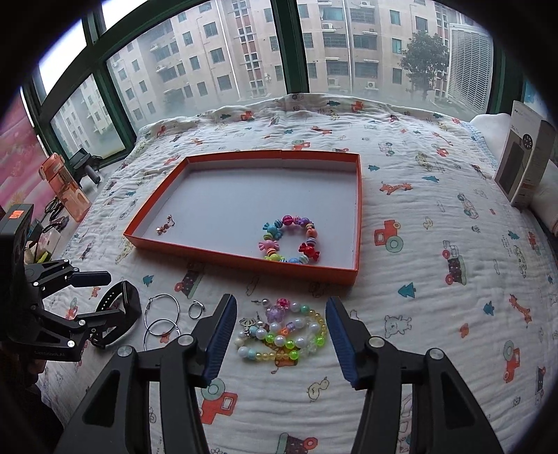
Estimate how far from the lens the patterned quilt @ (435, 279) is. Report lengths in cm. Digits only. 17.2
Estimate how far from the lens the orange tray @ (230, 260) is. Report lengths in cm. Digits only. 20.4
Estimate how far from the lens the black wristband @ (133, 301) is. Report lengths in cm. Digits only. 19.2
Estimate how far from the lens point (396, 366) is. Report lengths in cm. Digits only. 5.9
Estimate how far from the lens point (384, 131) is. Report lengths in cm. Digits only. 36.0
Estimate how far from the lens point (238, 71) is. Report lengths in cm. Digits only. 42.3
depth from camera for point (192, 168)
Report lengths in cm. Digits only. 36.4
